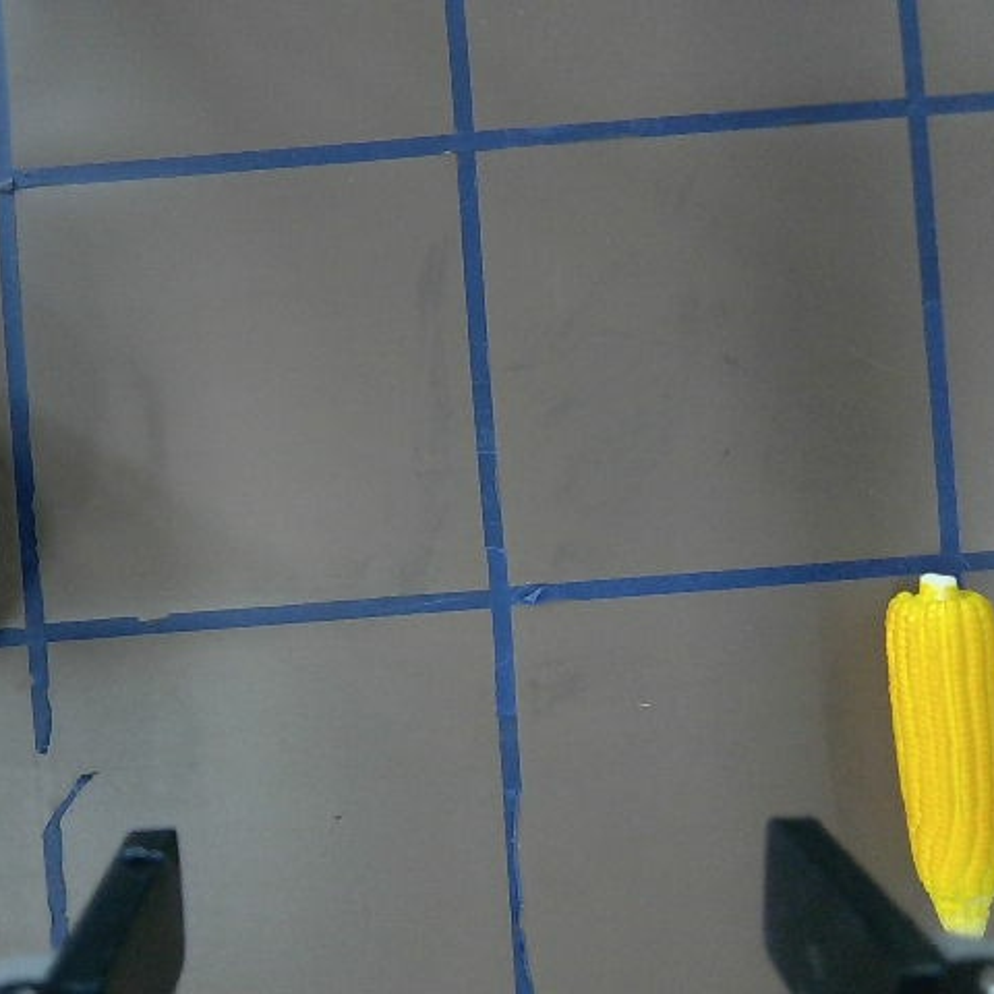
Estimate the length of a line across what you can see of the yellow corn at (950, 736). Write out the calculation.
Real span: about 18.0 cm
Edges: (941, 575), (961, 933)
Span in pixels = sqrt((961 - 941)^2 + (933 - 575)^2) = 359 px
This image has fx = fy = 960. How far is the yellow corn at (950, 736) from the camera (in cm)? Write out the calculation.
Distance from the camera = focal length * real span / span in pixels = 960 * 18.0 / 359 = 48.1 cm
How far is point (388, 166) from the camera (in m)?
0.501
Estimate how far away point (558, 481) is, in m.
0.502
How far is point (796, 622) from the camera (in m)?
0.501
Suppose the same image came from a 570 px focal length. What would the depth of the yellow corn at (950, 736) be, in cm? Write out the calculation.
Distance from the camera = focal length * real span / span in pixels = 570 * 18.0 / 359 = 28.6 cm
